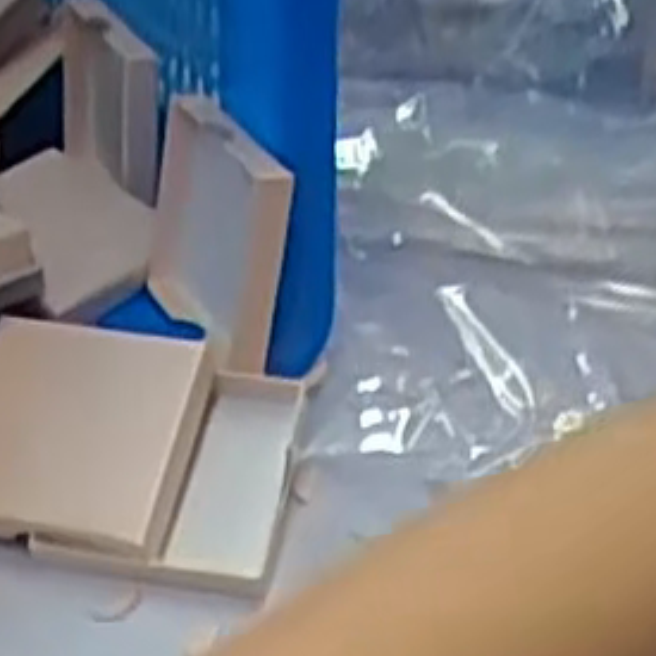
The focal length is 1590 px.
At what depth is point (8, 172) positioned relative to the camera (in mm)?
651

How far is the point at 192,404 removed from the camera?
0.538 meters

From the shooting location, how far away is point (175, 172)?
625 millimetres

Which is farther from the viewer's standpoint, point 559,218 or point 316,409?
point 559,218

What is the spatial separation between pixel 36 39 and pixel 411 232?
7.34 inches

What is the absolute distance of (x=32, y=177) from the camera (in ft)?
2.138

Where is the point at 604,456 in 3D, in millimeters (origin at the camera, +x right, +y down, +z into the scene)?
(56, 26, 330)

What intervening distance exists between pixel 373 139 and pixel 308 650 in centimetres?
44.3

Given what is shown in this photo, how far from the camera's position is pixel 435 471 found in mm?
581

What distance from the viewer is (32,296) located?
591mm

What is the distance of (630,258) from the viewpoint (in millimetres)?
662

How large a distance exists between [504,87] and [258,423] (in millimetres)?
241

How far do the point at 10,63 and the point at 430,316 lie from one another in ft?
0.693

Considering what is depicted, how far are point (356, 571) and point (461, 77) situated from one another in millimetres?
455

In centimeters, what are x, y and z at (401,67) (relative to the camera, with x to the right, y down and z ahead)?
(3.4, -12.3, 76.7)

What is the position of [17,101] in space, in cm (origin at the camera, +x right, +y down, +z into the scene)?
(-13.3, -9.7, 67.6)

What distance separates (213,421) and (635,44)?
27.4 centimetres

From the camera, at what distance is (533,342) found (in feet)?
2.121

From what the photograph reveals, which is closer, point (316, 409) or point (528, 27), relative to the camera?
point (316, 409)

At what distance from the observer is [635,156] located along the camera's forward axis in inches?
27.19
